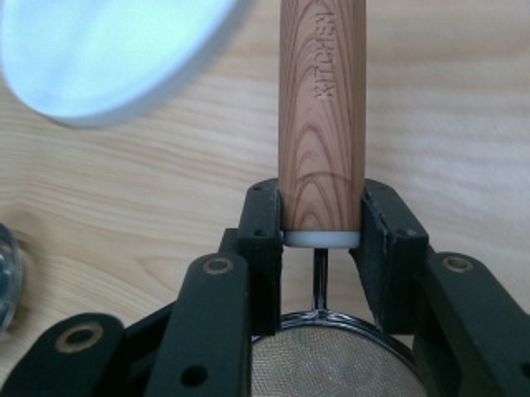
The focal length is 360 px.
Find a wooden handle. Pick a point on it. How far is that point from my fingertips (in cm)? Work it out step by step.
Where the fingertips would meet: pixel (325, 219), depth: about 11.2 cm
Wooden handle: pixel (323, 23), depth: about 9.3 cm
Forward = object depth - fingertip depth = 9.3 - 11.2 = -1.9 cm
Right of the fingertips: about -0.2 cm
Down from the fingertips: about -5.2 cm
Straight-line distance = sqrt(forward^2 + right^2 + down^2) = sqrt((-1.9)^2 + (-0.2)^2 + (-5.2)^2) = 5.5 cm
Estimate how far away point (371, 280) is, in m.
0.086
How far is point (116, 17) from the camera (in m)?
0.208
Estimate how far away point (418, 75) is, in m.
0.148
